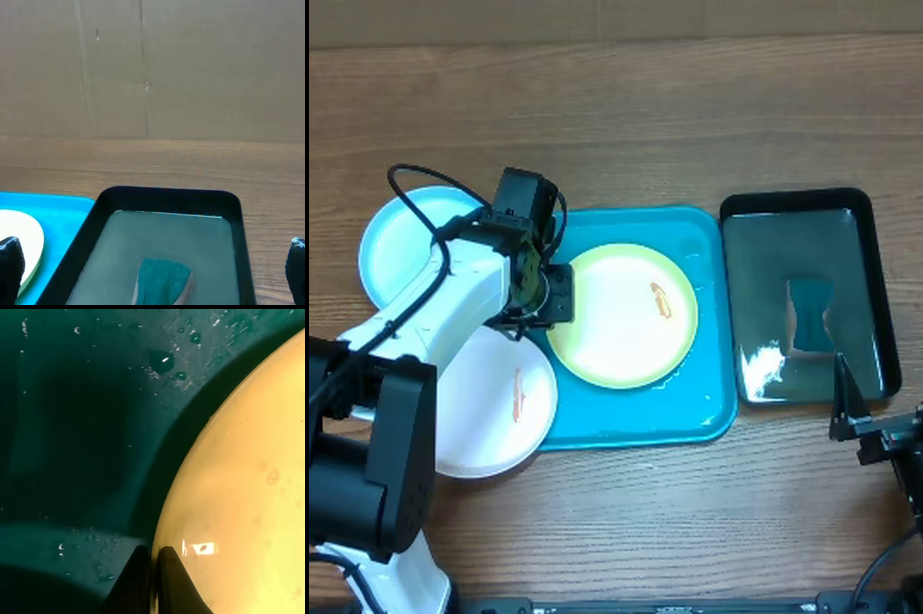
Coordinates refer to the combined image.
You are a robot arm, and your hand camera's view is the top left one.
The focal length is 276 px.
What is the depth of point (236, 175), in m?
0.486
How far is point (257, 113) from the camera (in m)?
0.579
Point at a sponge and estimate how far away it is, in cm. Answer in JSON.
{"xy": [163, 278], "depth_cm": 26.4}
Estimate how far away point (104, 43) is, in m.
0.585
